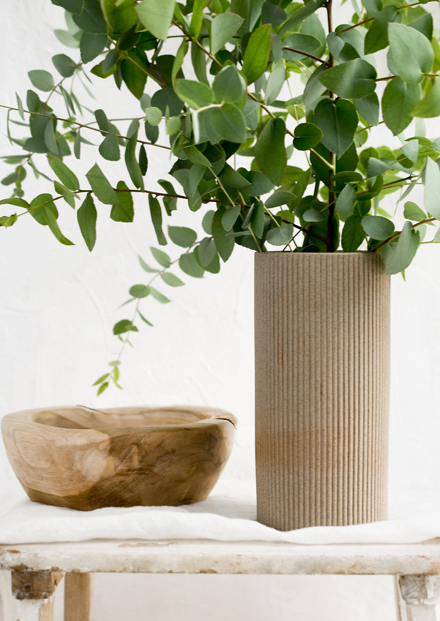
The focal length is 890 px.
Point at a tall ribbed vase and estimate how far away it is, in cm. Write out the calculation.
Position in the image: (322, 388)
Edges: (322, 254), (322, 524)
Apparent span = 524 − 254 = 270 px
Physical span ≈ 24.5 cm
Distance from the camera = focal length × physical span ÷ apparent span = 890 × 24.5 ÷ 270 = 80.8 cm
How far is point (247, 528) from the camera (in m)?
0.804
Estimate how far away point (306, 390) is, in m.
0.807
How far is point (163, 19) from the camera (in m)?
0.666
